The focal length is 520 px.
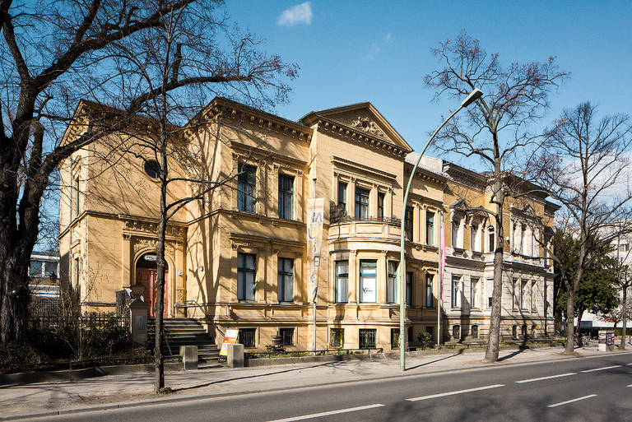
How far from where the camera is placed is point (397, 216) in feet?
103

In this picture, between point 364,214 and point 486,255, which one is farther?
point 486,255

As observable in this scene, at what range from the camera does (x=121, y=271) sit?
2334cm

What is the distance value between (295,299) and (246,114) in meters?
9.36

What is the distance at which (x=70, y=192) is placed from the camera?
27031 millimetres

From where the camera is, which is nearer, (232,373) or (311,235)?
(232,373)

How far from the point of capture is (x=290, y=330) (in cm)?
2589

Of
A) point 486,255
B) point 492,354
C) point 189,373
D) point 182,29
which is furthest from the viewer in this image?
point 486,255

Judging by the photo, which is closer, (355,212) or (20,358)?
(20,358)

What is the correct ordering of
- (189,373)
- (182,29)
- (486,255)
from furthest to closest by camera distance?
(486,255) > (189,373) > (182,29)

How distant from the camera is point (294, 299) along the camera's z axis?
26.3m

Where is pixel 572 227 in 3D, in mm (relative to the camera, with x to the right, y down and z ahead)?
(20029, 1286, 41000)

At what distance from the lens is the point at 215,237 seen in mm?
23938

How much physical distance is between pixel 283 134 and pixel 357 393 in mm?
15771

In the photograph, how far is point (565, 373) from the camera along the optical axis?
19.1 meters

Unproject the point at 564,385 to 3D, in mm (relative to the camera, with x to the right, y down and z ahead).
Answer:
(7447, 5236, 15750)

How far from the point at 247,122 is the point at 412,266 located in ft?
46.4

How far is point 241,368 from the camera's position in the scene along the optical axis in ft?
62.0

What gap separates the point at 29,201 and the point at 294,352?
11.6m

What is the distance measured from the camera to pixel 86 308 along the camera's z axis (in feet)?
73.0

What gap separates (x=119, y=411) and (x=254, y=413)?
2978 mm

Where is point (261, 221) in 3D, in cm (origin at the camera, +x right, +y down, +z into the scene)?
(-263, 52, 2527)

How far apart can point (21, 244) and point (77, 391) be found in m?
5.42
